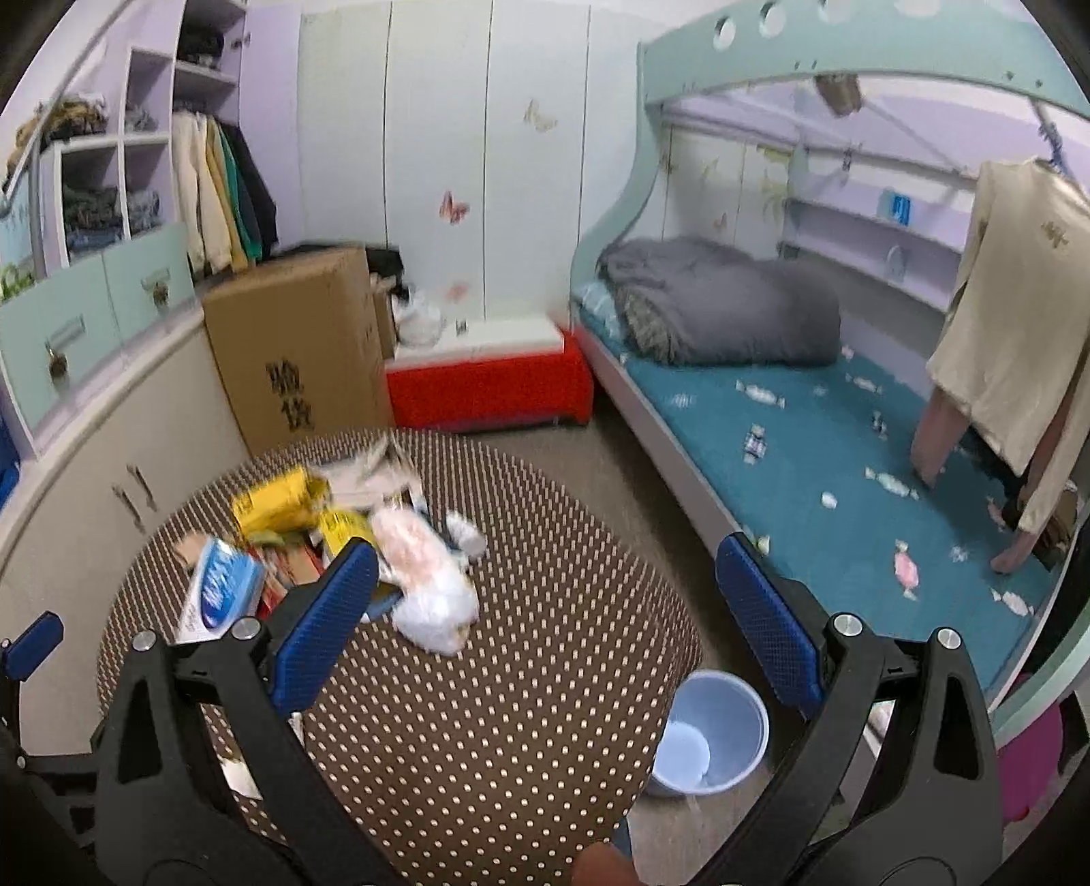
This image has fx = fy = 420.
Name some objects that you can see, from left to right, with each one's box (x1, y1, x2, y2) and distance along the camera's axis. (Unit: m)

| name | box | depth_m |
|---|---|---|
| blue and white box | [175, 538, 265, 645] | 0.259 |
| cardboard box | [204, 248, 393, 456] | 0.959 |
| yellow package | [232, 466, 328, 540] | 0.312 |
| white plastic bag | [311, 435, 422, 512] | 0.430 |
| yellow package | [318, 509, 376, 558] | 0.323 |
| white plastic bag | [371, 507, 479, 656] | 0.280 |
| red storage bench | [386, 318, 593, 431] | 1.540 |
| white plastic bag | [394, 293, 444, 348] | 1.510 |
| blue mattress | [582, 311, 1057, 700] | 0.906 |
| gray blanket | [603, 238, 840, 365] | 1.275 |
| light blue bucket | [646, 670, 769, 797] | 0.660 |

